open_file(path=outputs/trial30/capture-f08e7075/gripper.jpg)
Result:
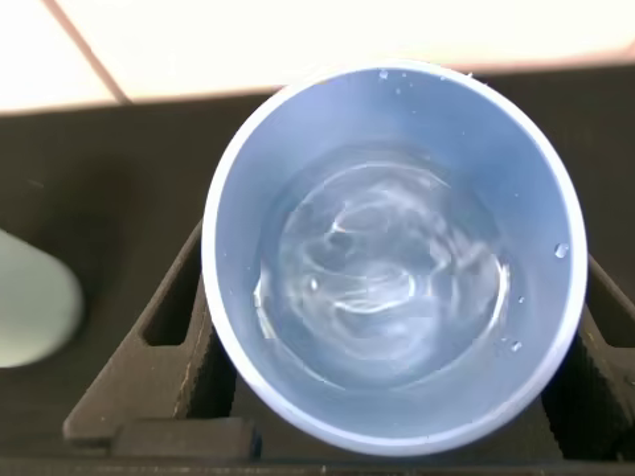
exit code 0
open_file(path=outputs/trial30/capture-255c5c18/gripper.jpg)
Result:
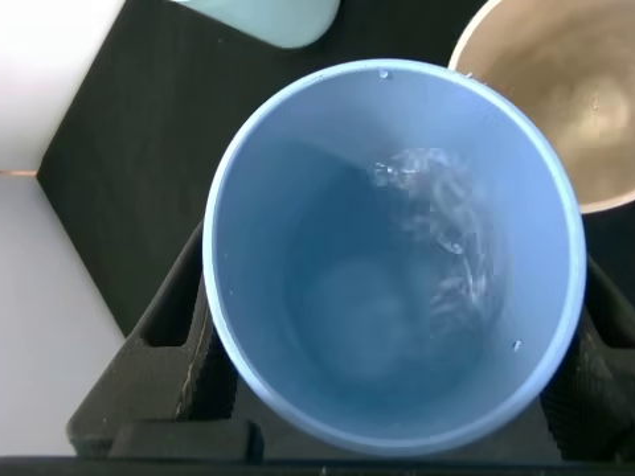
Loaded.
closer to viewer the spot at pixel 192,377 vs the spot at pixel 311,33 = spot at pixel 192,377
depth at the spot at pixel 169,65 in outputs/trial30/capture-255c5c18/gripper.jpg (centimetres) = 36.4
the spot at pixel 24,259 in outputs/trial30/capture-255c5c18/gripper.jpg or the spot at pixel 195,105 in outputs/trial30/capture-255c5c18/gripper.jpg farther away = spot at pixel 24,259 in outputs/trial30/capture-255c5c18/gripper.jpg
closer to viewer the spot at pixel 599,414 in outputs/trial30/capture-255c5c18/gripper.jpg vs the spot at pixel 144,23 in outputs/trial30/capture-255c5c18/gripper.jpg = spot at pixel 599,414 in outputs/trial30/capture-255c5c18/gripper.jpg
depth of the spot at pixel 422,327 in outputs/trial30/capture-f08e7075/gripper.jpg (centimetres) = 10.5
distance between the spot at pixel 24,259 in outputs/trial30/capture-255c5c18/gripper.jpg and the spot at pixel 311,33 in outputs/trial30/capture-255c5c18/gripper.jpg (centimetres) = 36.1
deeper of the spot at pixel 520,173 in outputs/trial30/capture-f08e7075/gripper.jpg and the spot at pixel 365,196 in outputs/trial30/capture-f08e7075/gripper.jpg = spot at pixel 365,196 in outputs/trial30/capture-f08e7075/gripper.jpg
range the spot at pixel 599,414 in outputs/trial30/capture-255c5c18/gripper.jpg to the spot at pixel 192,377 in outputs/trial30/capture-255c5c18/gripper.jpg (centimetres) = 7.1
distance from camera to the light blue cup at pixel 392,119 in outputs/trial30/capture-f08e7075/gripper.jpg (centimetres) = 9.6
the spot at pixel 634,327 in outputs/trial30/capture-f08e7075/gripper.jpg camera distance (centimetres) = 7.8
